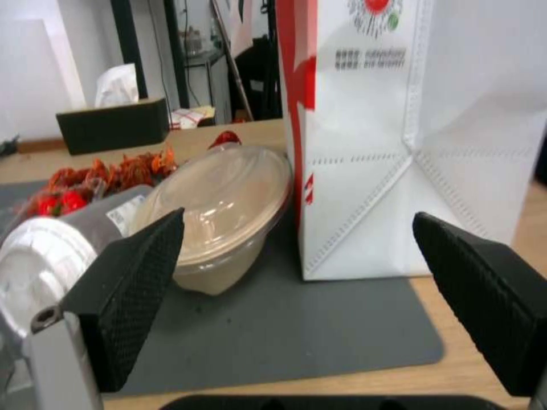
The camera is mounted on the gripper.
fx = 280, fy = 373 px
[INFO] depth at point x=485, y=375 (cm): 19.7
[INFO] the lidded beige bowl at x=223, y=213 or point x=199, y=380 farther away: lidded beige bowl at x=223, y=213
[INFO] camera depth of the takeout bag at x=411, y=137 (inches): 9.0
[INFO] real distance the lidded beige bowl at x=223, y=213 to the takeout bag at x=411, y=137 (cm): 17.0
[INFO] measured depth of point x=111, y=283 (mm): 77
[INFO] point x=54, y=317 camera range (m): 0.069
